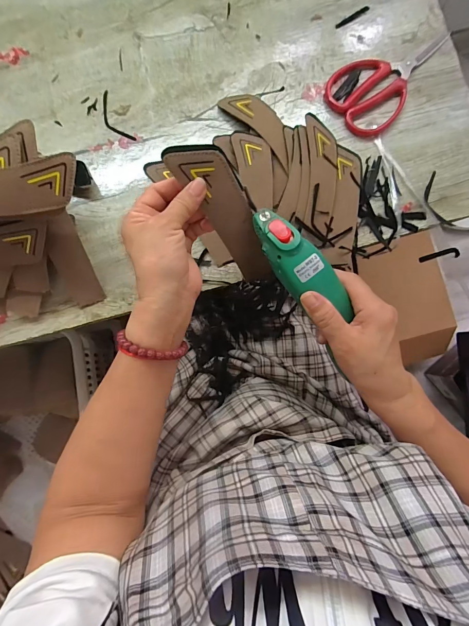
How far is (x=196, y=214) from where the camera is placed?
0.318 metres

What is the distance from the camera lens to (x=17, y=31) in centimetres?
42.9

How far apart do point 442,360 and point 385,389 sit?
77.8cm

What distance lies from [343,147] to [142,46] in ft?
0.998

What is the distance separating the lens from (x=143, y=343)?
26.2 cm

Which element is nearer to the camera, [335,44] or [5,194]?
[5,194]

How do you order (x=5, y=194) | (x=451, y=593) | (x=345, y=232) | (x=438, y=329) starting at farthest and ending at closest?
(x=438, y=329)
(x=345, y=232)
(x=5, y=194)
(x=451, y=593)

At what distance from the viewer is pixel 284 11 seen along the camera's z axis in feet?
1.443

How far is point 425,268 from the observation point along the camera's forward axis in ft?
2.912

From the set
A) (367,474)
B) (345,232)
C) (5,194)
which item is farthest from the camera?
(345,232)

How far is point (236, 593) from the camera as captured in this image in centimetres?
16.8

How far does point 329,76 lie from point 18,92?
16.39 inches

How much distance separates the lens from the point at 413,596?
15.6 centimetres

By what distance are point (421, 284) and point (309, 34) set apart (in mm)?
690

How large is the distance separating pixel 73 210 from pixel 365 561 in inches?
17.59

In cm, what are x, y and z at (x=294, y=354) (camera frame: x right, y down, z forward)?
(7.9, 5.5, 41.9)

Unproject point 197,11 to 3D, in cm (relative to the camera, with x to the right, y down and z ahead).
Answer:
(-5.1, -41.3, 43.8)

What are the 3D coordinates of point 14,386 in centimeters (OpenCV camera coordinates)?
(-43.8, 14.7, 63.7)

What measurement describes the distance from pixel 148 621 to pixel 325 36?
62.5cm

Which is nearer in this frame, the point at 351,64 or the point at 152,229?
the point at 152,229

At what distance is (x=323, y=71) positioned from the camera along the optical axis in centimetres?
43.5

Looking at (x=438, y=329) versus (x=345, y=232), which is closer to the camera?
(x=345, y=232)

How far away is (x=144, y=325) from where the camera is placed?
259 mm
